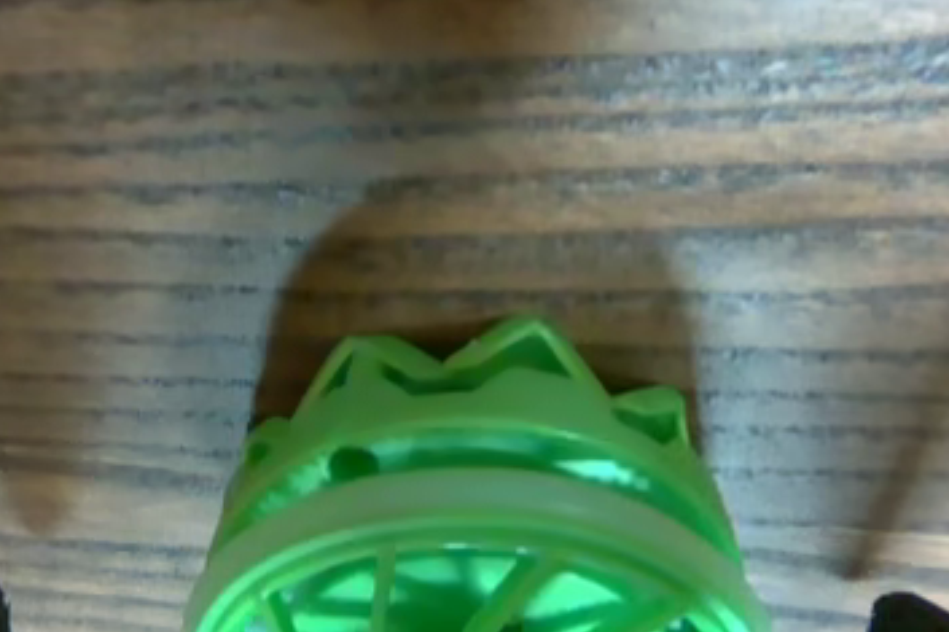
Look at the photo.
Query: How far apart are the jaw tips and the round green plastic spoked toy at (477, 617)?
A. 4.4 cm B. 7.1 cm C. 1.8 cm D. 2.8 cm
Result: D.
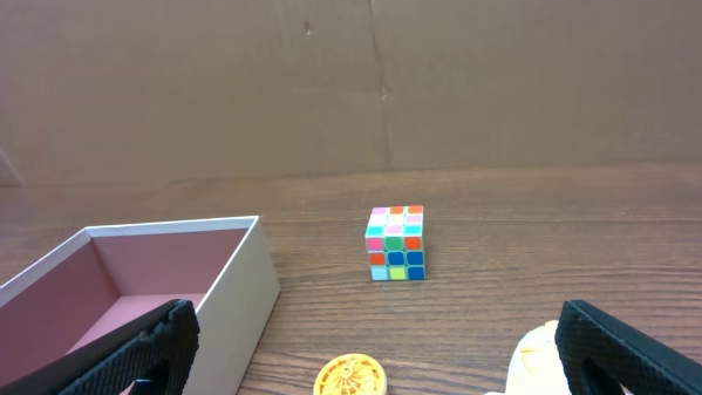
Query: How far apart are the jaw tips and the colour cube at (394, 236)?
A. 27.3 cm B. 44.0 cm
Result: A.
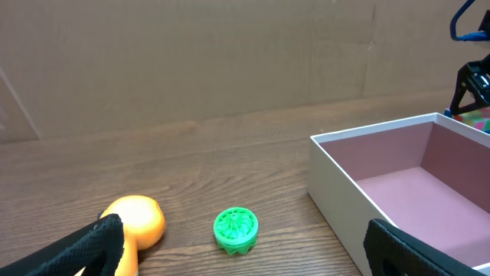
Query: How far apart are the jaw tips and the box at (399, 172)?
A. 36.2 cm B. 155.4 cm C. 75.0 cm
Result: A.
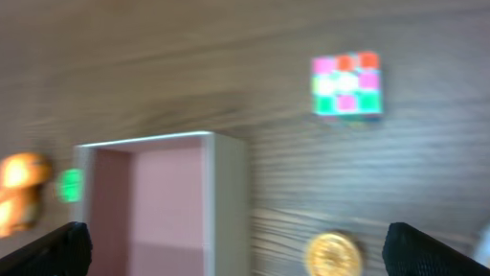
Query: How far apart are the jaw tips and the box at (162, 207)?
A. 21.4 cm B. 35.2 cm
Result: B.
